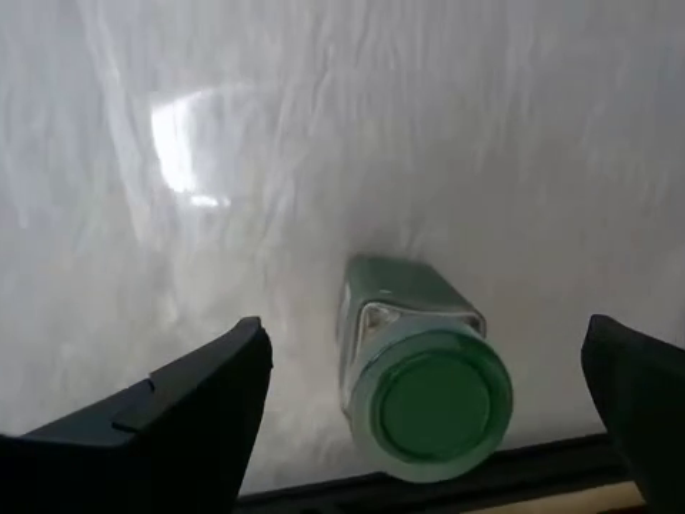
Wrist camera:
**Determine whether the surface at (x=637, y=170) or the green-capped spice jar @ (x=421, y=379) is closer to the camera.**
the green-capped spice jar @ (x=421, y=379)

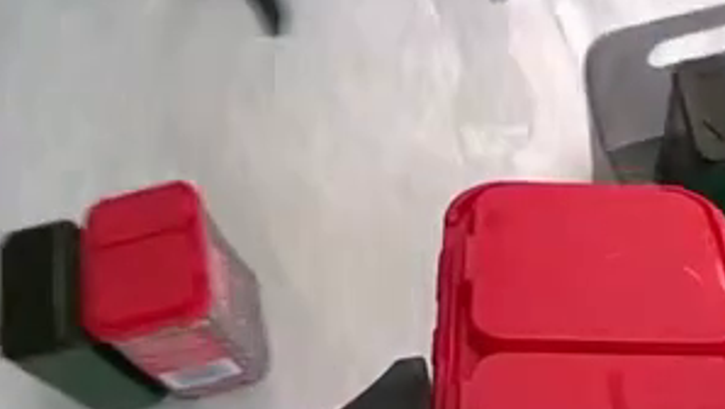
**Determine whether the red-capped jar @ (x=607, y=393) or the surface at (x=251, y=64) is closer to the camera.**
the red-capped jar @ (x=607, y=393)

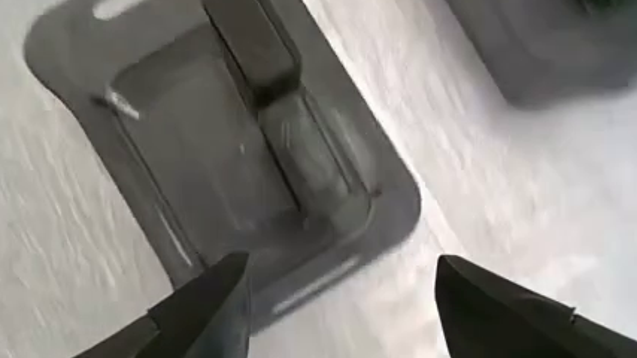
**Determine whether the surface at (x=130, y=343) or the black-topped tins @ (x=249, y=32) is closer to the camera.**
the surface at (x=130, y=343)

